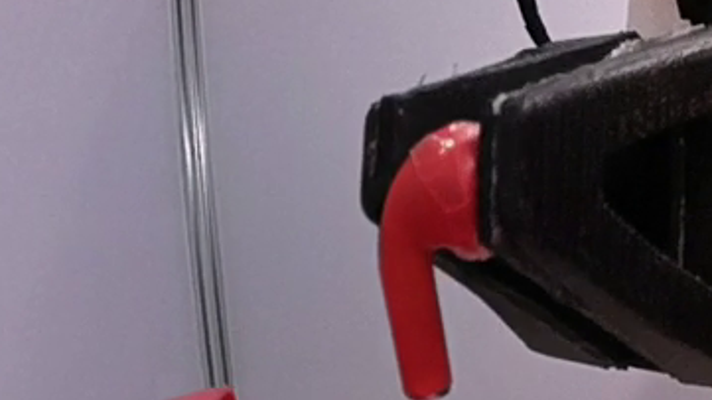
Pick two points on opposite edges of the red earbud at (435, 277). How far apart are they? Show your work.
Real size ≈ 3.1 cm
Edges: (424, 137), (445, 395)
Size in the image = sqrt((445 - 424)^2 + (395 - 137)^2) = 259 px
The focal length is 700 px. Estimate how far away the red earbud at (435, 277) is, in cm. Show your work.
Distance = focal length * real size / size in the image = 700 * 3.1 / 259 = 8.4 cm
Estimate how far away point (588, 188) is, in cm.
7.8
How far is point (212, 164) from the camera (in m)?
0.973
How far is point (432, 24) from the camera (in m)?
0.785
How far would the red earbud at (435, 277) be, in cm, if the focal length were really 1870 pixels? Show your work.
Distance = focal length * real size / size in the image = 1870 * 3.1 / 259 = 22.4 cm
